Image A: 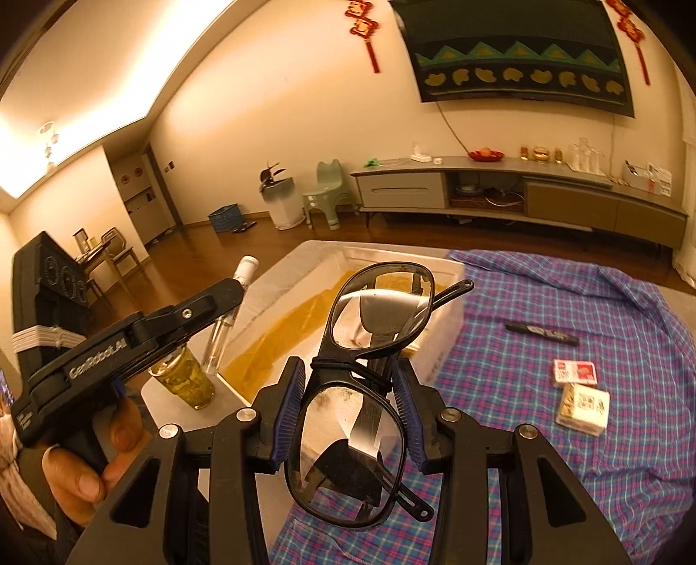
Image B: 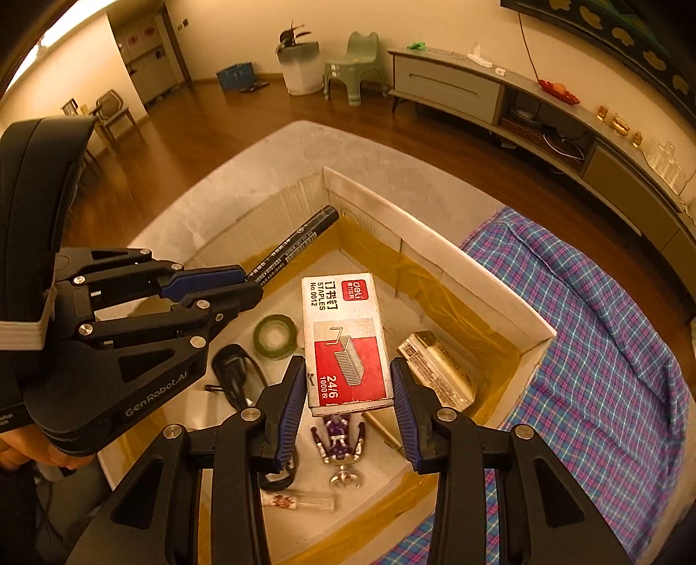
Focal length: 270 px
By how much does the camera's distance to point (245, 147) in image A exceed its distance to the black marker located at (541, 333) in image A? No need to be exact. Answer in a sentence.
It's 2.1 meters deeper.
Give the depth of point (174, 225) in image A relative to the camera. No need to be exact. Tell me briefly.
4.6 meters or so.
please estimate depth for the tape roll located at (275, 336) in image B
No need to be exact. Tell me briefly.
Estimated at 0.3 meters.
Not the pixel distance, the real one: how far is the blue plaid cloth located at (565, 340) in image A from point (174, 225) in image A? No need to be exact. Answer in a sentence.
They're about 6.0 meters apart.
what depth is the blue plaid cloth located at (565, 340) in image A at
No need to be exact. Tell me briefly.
Somewhere near 0.3 meters.
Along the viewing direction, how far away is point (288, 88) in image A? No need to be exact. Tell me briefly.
Looks like 1.8 meters.
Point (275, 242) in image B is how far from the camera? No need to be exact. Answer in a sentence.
It's about 0.2 meters away.
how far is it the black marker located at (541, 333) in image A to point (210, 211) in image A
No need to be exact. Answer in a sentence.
My estimate is 4.3 meters.
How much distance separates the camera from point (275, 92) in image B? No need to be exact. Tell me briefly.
Roughly 1.8 meters from the viewpoint.
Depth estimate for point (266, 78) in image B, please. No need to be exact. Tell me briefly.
2.1 meters from the camera.
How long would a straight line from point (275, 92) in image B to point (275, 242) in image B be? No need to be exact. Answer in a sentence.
The distance is about 2.5 meters.
